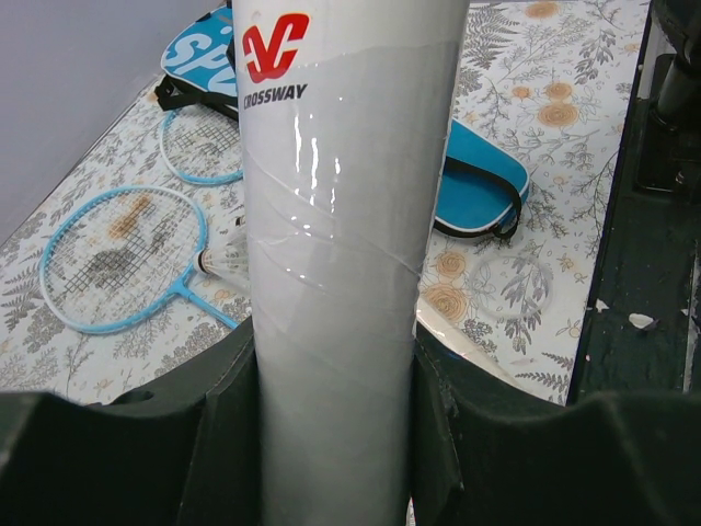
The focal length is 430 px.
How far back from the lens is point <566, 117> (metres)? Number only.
0.457
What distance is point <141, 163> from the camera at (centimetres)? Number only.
60.9
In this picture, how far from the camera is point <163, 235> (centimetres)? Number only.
51.1
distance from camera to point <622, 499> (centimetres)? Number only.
3.6
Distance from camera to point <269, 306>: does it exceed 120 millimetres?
nope
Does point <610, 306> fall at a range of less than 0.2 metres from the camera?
nope
